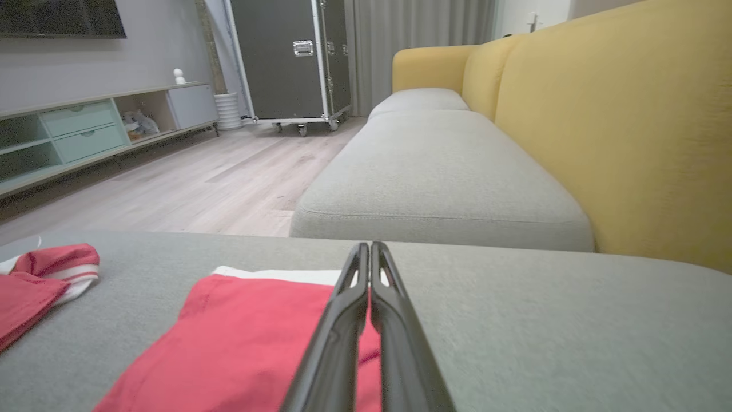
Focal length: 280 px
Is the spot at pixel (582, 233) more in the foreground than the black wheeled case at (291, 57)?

yes

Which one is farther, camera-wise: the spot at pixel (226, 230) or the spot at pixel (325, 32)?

spot at pixel (325, 32)

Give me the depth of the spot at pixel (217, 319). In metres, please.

0.19

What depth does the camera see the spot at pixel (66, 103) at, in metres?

1.49

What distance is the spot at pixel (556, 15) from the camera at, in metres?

1.37

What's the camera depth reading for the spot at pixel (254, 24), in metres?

2.15

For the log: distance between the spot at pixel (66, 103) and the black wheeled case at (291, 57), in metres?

1.47

